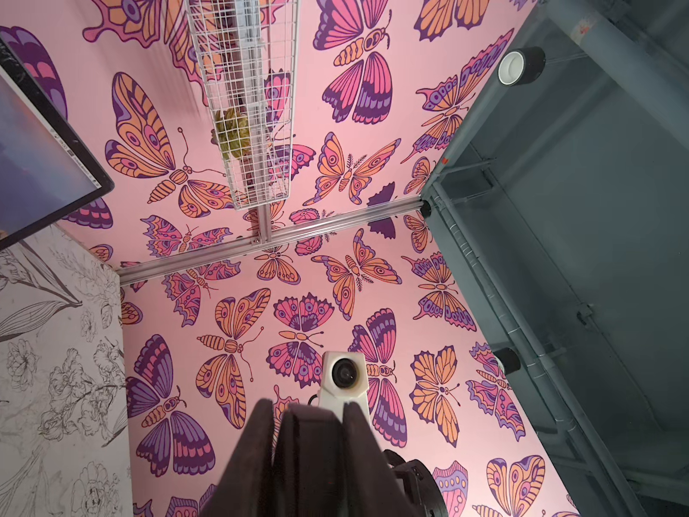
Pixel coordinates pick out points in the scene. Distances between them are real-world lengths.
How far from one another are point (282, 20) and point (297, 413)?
0.48 metres

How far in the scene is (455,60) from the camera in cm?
59.5

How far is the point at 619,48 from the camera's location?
121.7cm

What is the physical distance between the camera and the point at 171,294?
0.74 metres

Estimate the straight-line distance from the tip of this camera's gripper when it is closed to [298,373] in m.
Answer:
0.69

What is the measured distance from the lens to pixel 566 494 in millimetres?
737

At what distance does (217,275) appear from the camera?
0.79 m

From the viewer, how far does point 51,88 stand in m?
0.33

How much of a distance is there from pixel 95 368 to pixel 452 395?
0.81m

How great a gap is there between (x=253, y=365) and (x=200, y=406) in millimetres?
145

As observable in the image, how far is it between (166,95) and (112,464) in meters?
0.62

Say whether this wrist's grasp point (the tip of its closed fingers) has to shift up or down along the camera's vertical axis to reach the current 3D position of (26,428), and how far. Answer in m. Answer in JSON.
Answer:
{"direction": "down", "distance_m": 0.160}

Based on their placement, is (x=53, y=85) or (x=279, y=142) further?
(x=279, y=142)

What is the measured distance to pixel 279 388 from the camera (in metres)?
0.71

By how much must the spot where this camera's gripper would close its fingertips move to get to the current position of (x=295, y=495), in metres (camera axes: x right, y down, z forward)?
(0.002, -0.004, -0.037)

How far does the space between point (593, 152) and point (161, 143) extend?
237.8cm

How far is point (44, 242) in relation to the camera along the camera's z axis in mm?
437

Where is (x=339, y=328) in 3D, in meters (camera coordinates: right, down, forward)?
(-0.019, 0.179, 0.802)

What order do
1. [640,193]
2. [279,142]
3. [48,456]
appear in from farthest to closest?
[640,193] → [279,142] → [48,456]

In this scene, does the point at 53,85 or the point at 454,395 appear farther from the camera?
the point at 454,395

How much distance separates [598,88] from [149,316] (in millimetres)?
2529

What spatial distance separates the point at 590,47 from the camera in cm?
128.1

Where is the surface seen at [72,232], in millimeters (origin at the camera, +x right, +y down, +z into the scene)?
(-572, -50, 541)

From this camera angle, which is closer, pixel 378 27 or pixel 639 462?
pixel 378 27

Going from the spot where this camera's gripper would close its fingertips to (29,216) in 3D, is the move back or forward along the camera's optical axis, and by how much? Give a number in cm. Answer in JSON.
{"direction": "forward", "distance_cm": 16.1}

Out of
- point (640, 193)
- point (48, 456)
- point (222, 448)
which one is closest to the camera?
point (48, 456)

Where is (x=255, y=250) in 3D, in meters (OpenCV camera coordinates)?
(-0.270, -0.023, 0.839)
